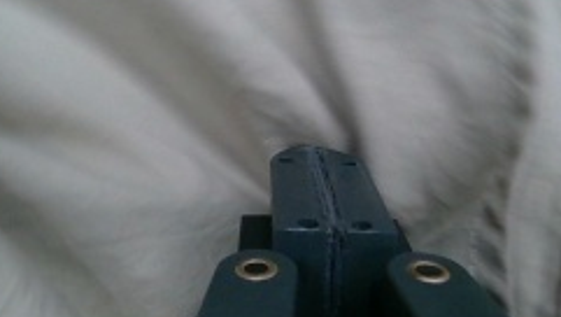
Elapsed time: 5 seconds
Question: From where this photo was taken, how far away is pixel (138, 50) (inches)?
Answer: 4.1 in

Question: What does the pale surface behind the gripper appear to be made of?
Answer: Soft, woven fabric.

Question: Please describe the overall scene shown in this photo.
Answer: A dark gripper with its two fingers close together extends from the bottom of the view. Behind it, a pale, wrinkled cloth fills the background. The image is somewhat blurry.

Question: Report the depth value at the cloth seen at (68, 129). I need it in inches.
Answer: 3.7 in

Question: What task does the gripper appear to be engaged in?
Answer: Possibly handling fabric.

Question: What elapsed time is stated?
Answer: The stated elapsed time is 5 seconds.

